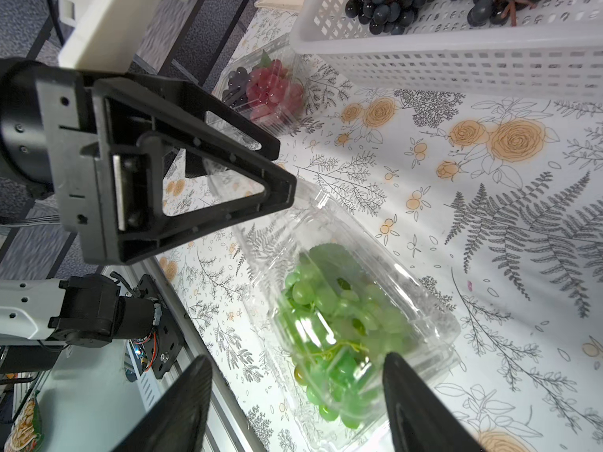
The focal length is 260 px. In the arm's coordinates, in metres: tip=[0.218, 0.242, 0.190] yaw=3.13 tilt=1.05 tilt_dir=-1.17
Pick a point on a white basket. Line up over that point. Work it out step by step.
White basket: at (585, 49)
Going straight down, the gripper lands at: (414, 363)
Offset right in the image ≈ 0.140 m
Offset up in the image ≈ 0.149 m
Image right, in the arm's axes = (cos(yaw), sin(yaw)) = (cos(3.13), sin(3.13)) = (-1.000, 0.012)
Image up, in the arm's axes = (-sin(yaw), cos(yaw)) = (-0.012, -1.000)
Move = offset right × image right + offset up × image up = 0.140 × (-1.000, 0.012) + 0.149 × (-0.012, -1.000) = (-0.142, -0.147) m
Goal = tip + move = (0.218, 0.242) + (-0.142, -0.147) = (0.076, 0.095) m
Distance to move = √((-0.142)² + (-0.147)²) = 0.204 m
Lined up already (within 0.02 m)? 0.204 ≥ 0.02, so no
